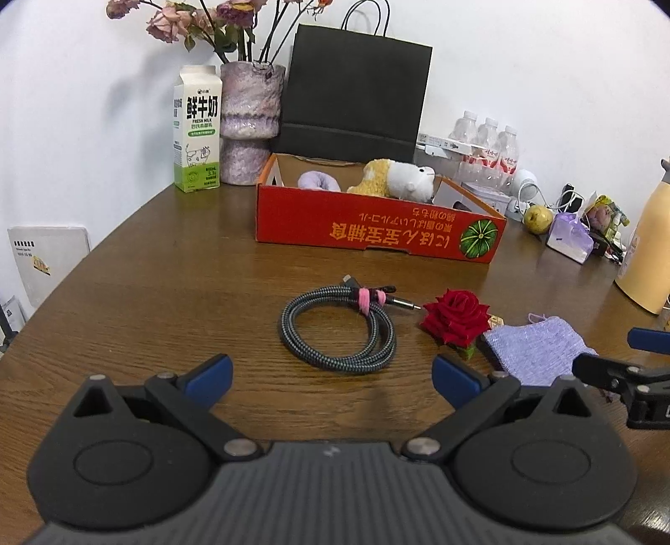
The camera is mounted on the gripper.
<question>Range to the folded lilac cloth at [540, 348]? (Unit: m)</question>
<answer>It's 0.24 m away.</answer>
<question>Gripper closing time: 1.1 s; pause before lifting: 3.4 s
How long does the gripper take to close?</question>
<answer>1.1 s</answer>
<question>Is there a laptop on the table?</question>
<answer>No, there isn't one.</answer>
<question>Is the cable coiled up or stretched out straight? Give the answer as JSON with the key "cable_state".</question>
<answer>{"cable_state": "coiled"}</answer>
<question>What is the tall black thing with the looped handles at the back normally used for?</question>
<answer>Carrying shopping or gifts</answer>
